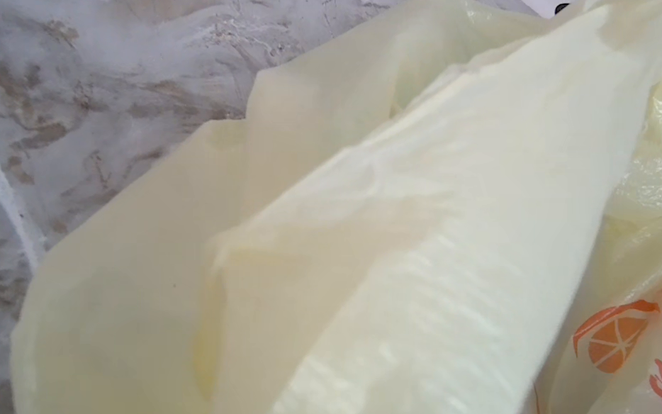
- Give the depth of pixel (25,103) relative to the camera.
- 167 millimeters
- Say the depth of pixel (230,26).
- 242 millimeters
- How far is pixel (6,266) from where the picture was taken?
- 143 millimeters
- Which one is more in the foreground, pixel (60,87) or pixel (285,24)?
- pixel (60,87)
- What's the spatial distance between pixel (230,26) and pixel (6,266)?
- 152 millimeters
- How far back from the lens is pixel (249,71)?
- 237 millimeters
